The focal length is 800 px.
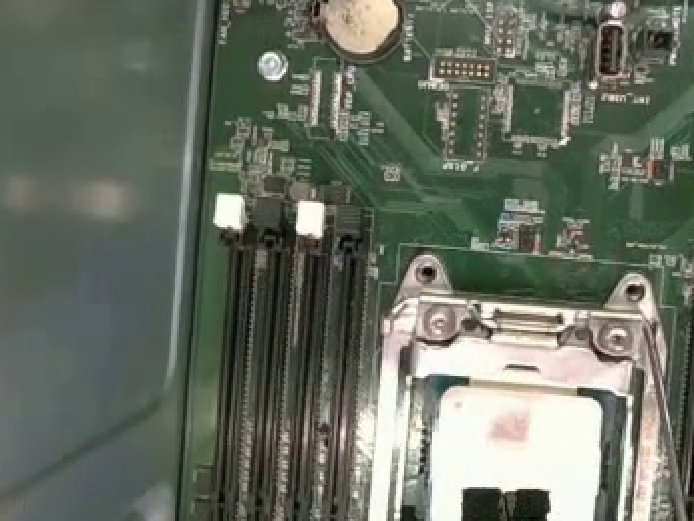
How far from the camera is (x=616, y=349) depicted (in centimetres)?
20.2

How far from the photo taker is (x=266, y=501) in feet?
0.732

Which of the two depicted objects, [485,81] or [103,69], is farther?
[485,81]

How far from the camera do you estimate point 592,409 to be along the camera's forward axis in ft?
0.665

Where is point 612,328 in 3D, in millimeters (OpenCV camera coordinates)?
(69, 18, 201)

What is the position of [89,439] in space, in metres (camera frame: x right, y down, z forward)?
(-0.054, 0.038, 0.180)

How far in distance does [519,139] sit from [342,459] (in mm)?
98

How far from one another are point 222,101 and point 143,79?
3.6cm

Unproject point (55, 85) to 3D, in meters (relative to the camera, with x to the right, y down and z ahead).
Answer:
(-0.052, -0.032, 0.151)

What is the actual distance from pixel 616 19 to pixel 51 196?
13.6 centimetres

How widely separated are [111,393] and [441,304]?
8.2cm

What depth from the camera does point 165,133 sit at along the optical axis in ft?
0.667

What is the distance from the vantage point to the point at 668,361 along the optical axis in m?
0.205

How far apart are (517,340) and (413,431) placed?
37 mm

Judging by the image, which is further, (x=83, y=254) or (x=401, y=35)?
(x=401, y=35)

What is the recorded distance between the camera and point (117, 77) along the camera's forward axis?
0.175 metres

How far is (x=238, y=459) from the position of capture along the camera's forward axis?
22.4 cm

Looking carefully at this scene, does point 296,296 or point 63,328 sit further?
point 296,296

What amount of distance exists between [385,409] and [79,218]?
0.094 meters

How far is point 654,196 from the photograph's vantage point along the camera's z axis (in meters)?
0.204

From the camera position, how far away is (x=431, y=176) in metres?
0.213
